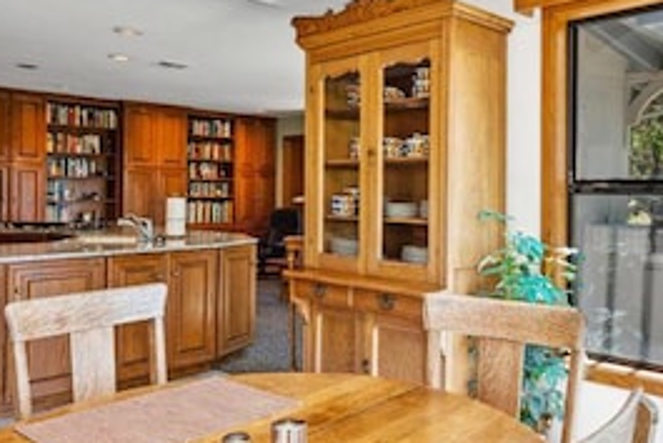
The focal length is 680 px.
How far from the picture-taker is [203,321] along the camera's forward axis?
4873mm

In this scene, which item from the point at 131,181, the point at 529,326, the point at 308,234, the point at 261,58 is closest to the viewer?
the point at 529,326

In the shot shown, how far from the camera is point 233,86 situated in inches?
285

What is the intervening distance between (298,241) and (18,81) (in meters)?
4.70

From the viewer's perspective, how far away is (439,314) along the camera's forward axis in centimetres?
201

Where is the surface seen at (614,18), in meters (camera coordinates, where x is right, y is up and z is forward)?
(1.23, 0.88, 2.81)

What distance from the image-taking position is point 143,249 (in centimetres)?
451

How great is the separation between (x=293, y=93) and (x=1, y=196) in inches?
129

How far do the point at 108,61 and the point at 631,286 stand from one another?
4718 millimetres

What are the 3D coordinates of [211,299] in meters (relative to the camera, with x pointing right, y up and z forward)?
(-0.82, -0.54, 4.92)

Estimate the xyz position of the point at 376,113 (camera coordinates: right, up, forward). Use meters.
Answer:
(0.22, 0.51, 3.13)

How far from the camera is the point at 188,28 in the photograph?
472 cm

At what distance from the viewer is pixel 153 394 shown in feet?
5.92

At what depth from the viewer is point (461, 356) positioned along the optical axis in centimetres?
236

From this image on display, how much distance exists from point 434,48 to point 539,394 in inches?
58.5

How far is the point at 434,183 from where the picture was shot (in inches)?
114

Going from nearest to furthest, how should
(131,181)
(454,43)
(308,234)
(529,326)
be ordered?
1. (529,326)
2. (454,43)
3. (308,234)
4. (131,181)

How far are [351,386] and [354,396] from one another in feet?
0.28

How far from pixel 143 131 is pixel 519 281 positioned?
6.52 m

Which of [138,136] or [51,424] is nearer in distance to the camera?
[51,424]

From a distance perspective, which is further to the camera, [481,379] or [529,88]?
[529,88]

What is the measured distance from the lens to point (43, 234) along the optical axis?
5895 mm
